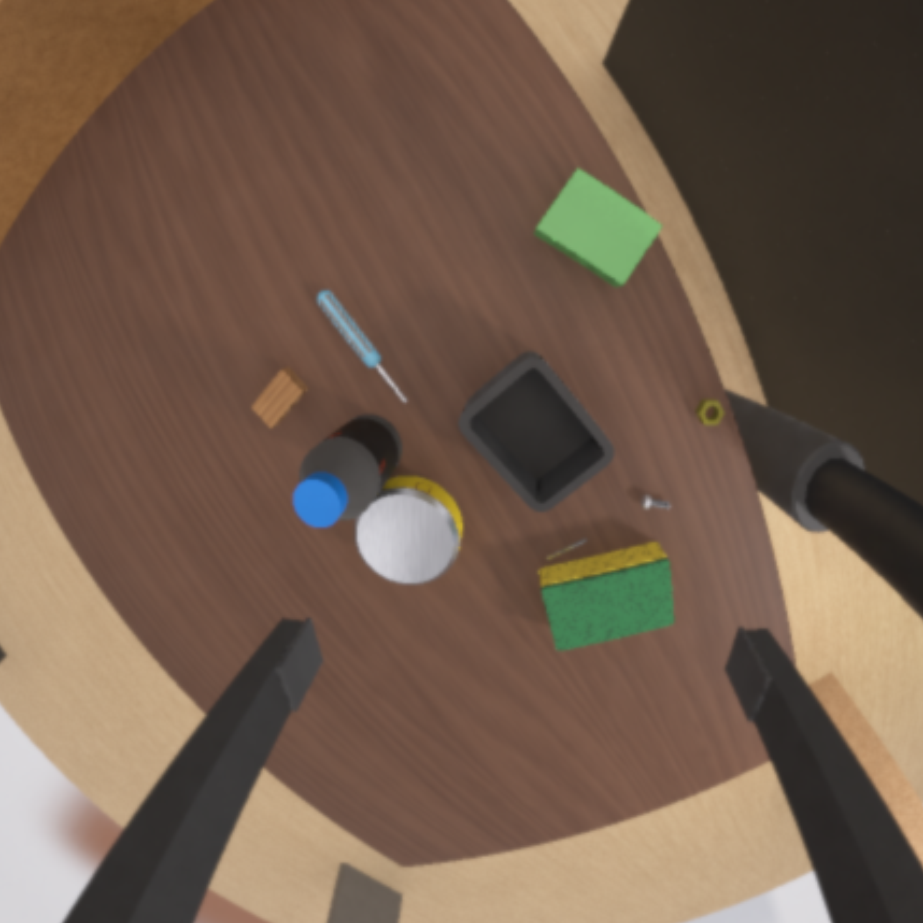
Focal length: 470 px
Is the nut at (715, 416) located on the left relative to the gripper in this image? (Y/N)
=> N
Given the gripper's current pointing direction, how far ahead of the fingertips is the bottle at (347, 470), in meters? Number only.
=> 0.17
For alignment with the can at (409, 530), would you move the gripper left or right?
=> left
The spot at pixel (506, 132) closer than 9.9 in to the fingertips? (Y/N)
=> N
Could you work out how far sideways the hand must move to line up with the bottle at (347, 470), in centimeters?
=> left: 11
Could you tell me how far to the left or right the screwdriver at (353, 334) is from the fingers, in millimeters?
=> left: 128
